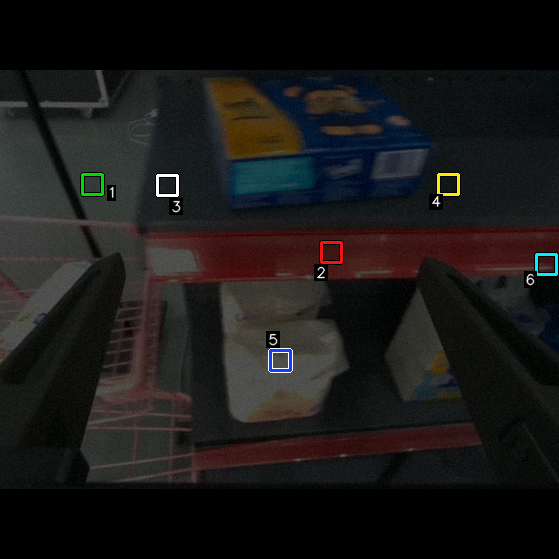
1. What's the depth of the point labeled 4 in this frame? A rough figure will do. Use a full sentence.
In this image, the depth of the point labeled 4 is roughly 0.34 metres.
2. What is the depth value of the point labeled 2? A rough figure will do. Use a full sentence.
The camera's distance to the point labeled 2 comes out to 0.30 metres.
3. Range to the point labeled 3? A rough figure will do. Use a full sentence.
Judging by eye, the point labeled 3 is 0.31 metres from the camera.
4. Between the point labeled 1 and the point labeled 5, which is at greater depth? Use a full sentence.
Given the point labeled 1 and the point labeled 5, the farther one from the lens is the point labeled 1.
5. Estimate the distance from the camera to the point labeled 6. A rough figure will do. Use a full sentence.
The point labeled 6 lies at roughly 0.33 metres from the camera.
